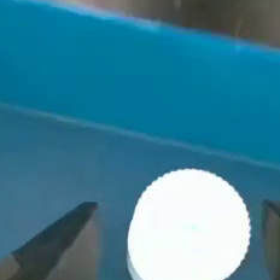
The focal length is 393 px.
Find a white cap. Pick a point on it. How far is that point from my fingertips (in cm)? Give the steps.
Where the fingertips would meet: at (189, 221), depth: about 10.9 cm
White cap: at (188, 233), depth: about 9.4 cm
Forward = object depth - fingertip depth = 9.4 - 10.9 = -1.5 cm
Right of the fingertips: about -0.2 cm
Down from the fingertips: about 0.1 cm
Total distance = sqrt(forward^2 + right^2 + down^2) = sqrt((-1.5)^2 + (-0.2)^2 + 0.1^2) = 1.5 cm
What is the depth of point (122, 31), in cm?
11.9
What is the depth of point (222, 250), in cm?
9.4
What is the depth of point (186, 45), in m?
0.118
